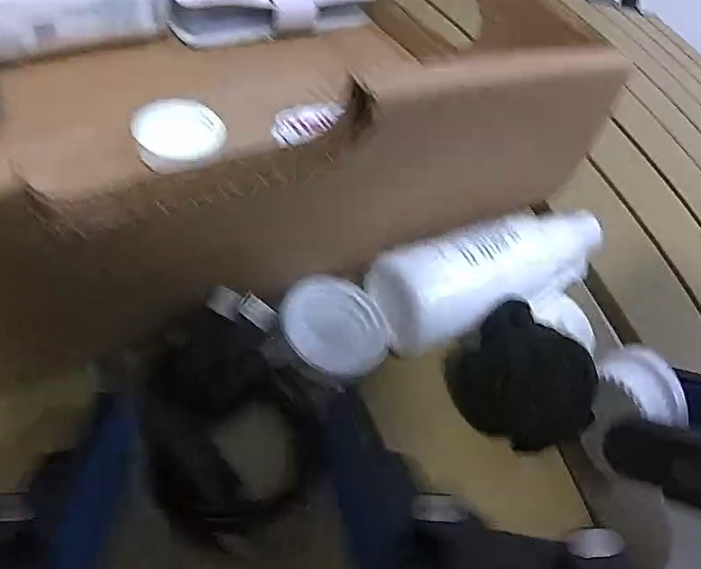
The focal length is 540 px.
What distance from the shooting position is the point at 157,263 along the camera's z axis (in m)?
0.106

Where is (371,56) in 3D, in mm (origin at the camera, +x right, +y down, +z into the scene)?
(13, -104, 235)

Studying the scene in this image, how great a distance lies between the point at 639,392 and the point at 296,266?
0.333 feet

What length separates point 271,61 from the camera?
21.5cm

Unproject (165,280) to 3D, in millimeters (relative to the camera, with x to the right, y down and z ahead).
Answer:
(-40, -1, 112)

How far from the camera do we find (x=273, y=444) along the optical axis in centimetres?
12.6

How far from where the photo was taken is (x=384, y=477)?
0.092 metres

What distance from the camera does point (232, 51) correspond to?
21.3 centimetres

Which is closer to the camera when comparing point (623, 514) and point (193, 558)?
point (193, 558)

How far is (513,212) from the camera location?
0.192m

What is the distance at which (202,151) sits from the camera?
6.34 inches

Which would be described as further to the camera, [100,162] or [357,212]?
[100,162]

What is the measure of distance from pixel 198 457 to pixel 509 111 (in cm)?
11.4

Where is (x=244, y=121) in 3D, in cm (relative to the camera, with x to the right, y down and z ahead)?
(-3.7, -5.9, 18.7)

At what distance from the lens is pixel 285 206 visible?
0.114 m

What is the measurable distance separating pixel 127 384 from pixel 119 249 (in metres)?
0.044

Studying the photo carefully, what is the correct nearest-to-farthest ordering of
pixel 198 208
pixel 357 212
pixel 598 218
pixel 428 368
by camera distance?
1. pixel 198 208
2. pixel 357 212
3. pixel 428 368
4. pixel 598 218

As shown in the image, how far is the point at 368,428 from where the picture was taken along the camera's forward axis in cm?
10.6

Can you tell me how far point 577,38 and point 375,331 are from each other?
0.130m

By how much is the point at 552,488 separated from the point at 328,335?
0.260 feet

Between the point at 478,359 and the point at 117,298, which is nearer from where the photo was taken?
the point at 117,298

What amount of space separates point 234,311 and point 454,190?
0.232 ft

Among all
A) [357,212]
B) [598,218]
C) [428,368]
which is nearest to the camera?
[357,212]
